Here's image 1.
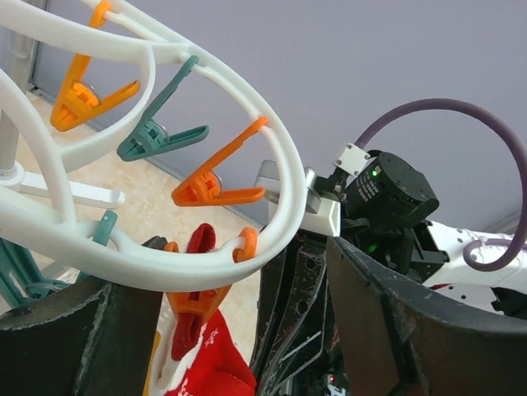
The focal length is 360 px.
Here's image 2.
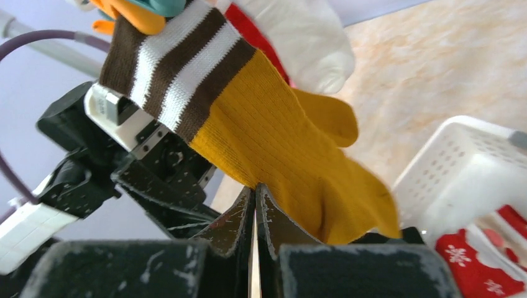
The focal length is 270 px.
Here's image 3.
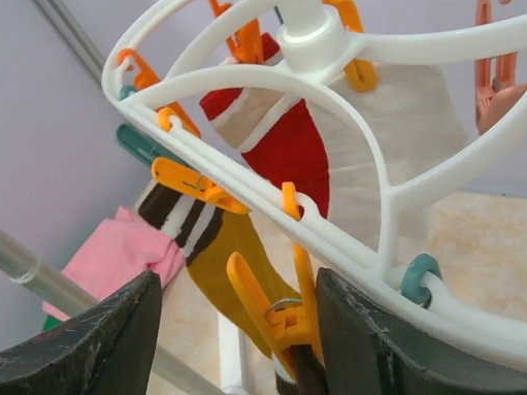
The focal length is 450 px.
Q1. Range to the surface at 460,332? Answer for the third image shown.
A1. Approximately 104 millimetres

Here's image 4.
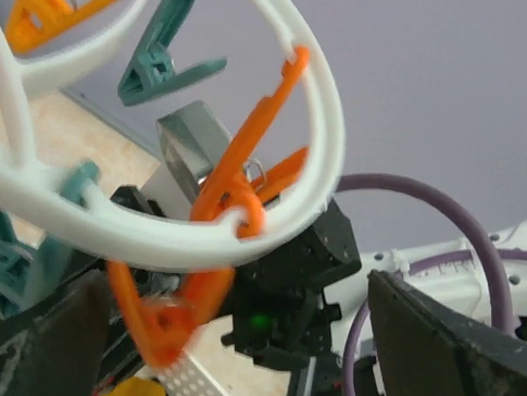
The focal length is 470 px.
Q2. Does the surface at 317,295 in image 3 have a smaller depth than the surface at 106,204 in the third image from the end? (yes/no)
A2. Yes

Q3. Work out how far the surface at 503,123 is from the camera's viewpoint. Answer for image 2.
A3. Approximately 337 millimetres

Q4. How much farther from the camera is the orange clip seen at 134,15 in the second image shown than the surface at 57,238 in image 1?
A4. 42 millimetres

